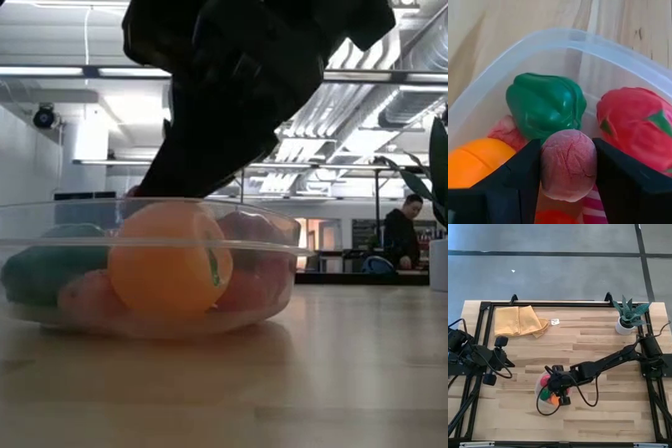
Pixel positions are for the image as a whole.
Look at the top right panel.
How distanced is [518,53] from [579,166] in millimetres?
128

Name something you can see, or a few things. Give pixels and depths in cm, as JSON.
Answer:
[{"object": "green pepper", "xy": [546, 106], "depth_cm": 12.5}, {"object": "pink round fruit", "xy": [569, 163], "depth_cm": 8.9}, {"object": "red dragon fruit", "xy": [645, 134], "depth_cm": 11.7}]

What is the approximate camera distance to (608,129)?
13.0 cm

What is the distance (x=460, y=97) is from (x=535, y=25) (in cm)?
9.5

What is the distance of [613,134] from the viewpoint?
0.126m

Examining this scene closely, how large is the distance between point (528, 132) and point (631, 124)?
0.204 ft

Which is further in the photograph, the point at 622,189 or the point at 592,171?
the point at 592,171

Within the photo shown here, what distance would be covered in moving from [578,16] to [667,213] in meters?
0.189

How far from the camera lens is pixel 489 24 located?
0.188 meters

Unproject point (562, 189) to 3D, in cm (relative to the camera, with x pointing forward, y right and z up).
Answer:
(9.0, 0.1, -3.4)

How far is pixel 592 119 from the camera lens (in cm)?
16.5

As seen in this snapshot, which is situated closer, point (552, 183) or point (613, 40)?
point (552, 183)

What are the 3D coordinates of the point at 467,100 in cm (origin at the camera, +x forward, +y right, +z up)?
(16.6, -7.8, 0.9)

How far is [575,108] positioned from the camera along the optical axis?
0.130 m

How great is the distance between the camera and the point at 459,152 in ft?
0.361

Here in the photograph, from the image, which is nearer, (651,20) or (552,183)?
(552,183)

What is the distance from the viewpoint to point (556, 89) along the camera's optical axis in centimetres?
12.6

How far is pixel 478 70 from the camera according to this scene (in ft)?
0.572
